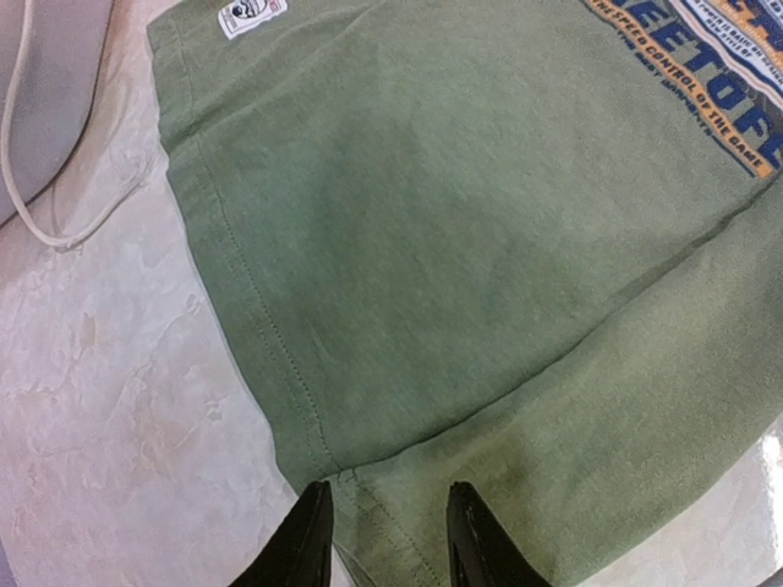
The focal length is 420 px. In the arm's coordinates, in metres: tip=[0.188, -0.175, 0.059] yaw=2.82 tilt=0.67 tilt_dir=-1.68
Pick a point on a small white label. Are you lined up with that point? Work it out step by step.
Small white label: pixel (240, 17)
Going straight down, the gripper lands at: (413, 460)
Gap right in the image ≈ -0.107 m
Gap up in the image ≈ 0.246 m
Image right, in the arm's axes = (cos(yaw), sin(yaw)) = (cos(2.82), sin(2.82)) = (-0.949, 0.316)
Image up, in the arm's axes = (-sin(yaw), cos(yaw)) = (-0.316, -0.949)
Move = gap right · image right + gap up · image up = -0.107 · (-0.949, 0.316) + 0.246 · (-0.316, -0.949) = (0.024, -0.267) m
Goal = tip + move = (0.188, -0.175) + (0.024, -0.267) = (0.212, -0.442) m
Length of the move = √(0.024² + (-0.267)²) = 0.268 m
Lined up (within 0.02 m)? 0.268 ≥ 0.02, so no
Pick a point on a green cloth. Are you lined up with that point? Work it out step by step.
Green cloth: pixel (491, 269)
Going straight down, the gripper lands at: (413, 460)
Gap right in the image ≈ 0.030 m
Gap up in the image ≈ 0.071 m
Image right, in the arm's axes = (cos(yaw), sin(yaw)) = (cos(2.82), sin(2.82)) = (-0.949, 0.316)
Image up, in the arm's axes = (-sin(yaw), cos(yaw)) = (-0.316, -0.949)
Move = gap right · image right + gap up · image up = 0.030 · (-0.949, 0.316) + 0.071 · (-0.316, -0.949) = (-0.051, -0.058) m
Goal = tip + move = (0.188, -0.175) + (-0.051, -0.058) = (0.137, -0.233) m
Length of the move = √((-0.051)² + (-0.058)²) = 0.077 m
Lined up (within 0.02 m)? 0.077 ≥ 0.02, so no
